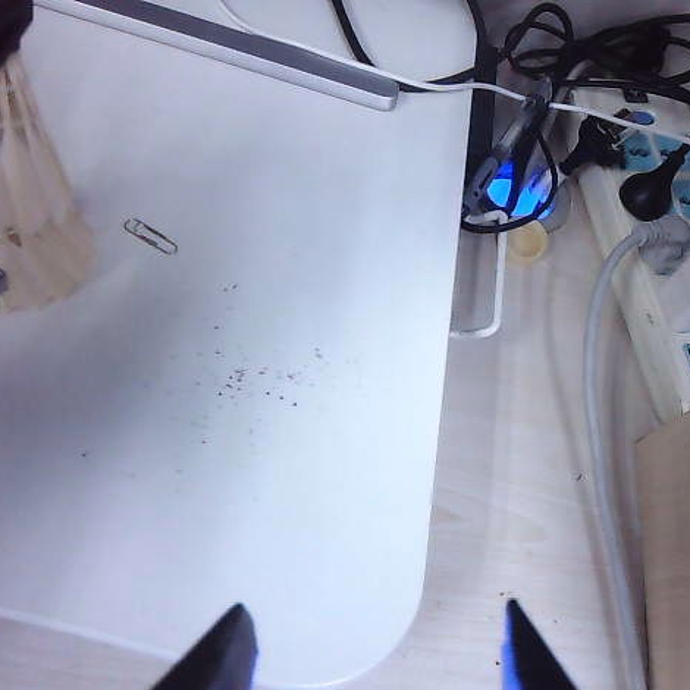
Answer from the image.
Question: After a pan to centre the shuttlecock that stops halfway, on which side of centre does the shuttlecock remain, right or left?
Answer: Left

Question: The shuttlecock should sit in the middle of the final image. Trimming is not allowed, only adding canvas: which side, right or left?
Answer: Left

